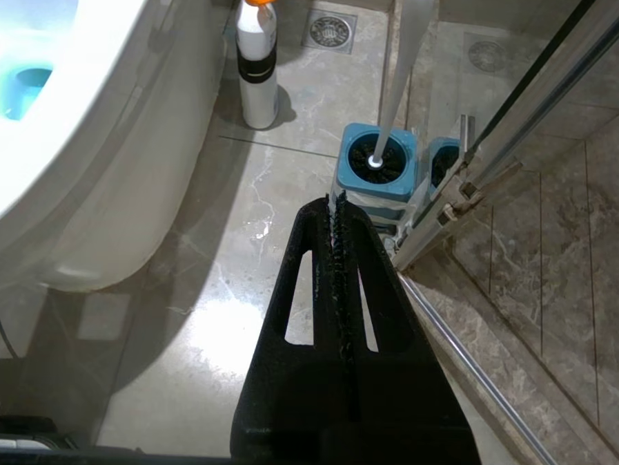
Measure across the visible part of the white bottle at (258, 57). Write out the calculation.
Actual size ≈ 5.4 cm
Opposite edges: (237, 57), (276, 57)
Size in pixels = 276 - 237 = 39 px
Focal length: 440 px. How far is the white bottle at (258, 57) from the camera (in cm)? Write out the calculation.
Distance = focal length * actual size / size in pixels = 440 * 5.4 / 39 = 60.9 cm
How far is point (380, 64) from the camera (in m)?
0.87
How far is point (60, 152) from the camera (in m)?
0.34
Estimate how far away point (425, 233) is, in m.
0.52
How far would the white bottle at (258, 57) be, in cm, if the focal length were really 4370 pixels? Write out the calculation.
Distance = focal length * actual size / size in pixels = 4370 * 5.4 / 39 = 605.1 cm
